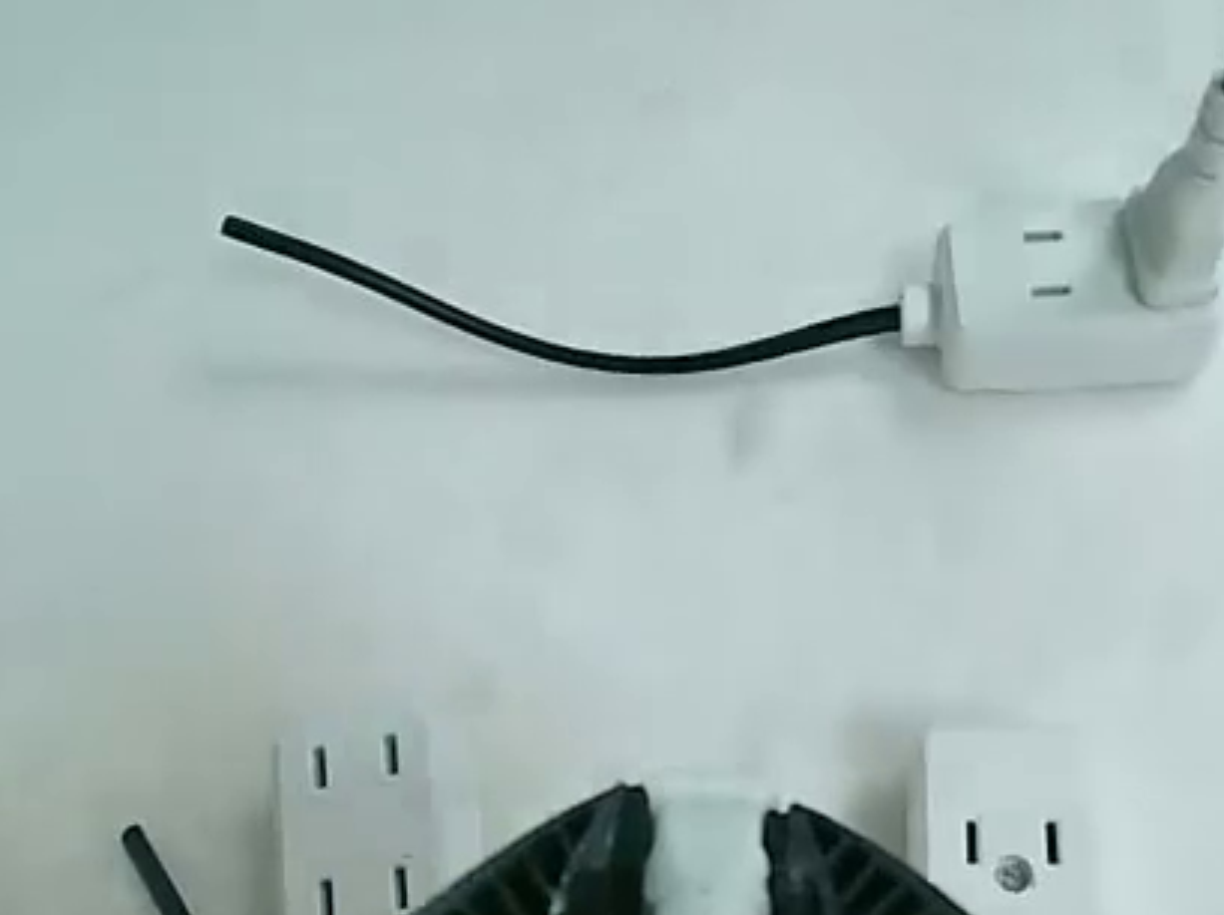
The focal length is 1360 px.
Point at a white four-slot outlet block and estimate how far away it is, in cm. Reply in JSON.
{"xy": [354, 838], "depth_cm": 21.7}
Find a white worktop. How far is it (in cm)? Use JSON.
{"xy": [79, 551], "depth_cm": 27.1}
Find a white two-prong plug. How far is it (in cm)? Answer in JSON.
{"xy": [701, 889], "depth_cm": 12.2}
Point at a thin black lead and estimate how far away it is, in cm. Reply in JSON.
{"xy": [644, 366], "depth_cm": 26.5}
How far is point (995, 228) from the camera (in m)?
0.25
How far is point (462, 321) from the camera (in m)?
0.27
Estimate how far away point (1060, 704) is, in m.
0.23
